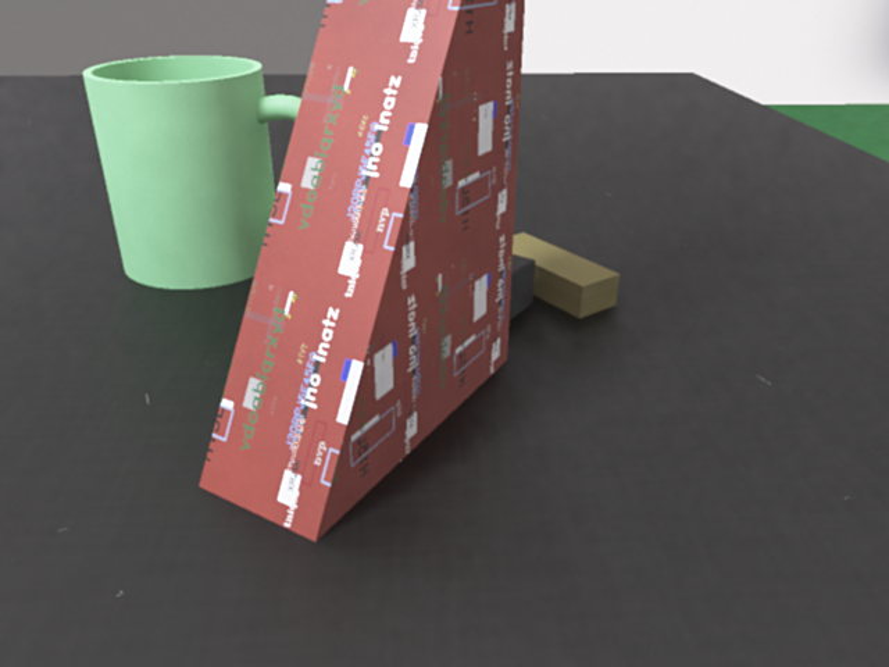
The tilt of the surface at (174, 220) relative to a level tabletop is 90 deg.
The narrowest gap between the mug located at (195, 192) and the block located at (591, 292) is 2.7 inches.
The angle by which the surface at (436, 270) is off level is 90 deg.
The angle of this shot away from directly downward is 62 deg.
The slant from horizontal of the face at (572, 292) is 89 deg.
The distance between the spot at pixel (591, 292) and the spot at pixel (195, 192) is 6.6 inches.
